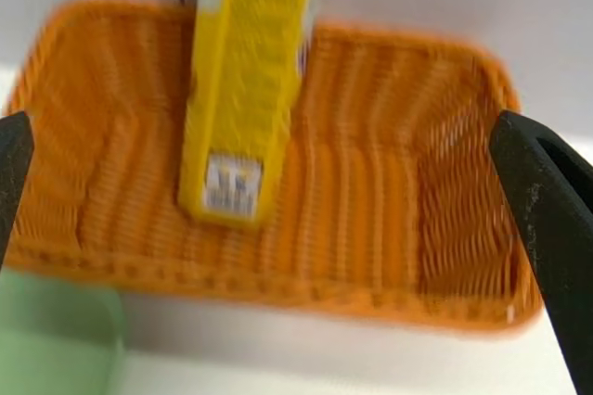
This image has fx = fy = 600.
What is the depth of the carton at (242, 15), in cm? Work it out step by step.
True size ≈ 5.8 cm
Edge pixels: (195, 7), (310, 28)
Size in pixels = sqrt((310 - 195)^2 + (28 - 7)^2) = 117 px
Depth = focal length * true size / size in pixels = 600 * 5.8 / 117 = 29.7 cm
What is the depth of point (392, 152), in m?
0.431
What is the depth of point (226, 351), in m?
0.361
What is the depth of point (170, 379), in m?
0.350
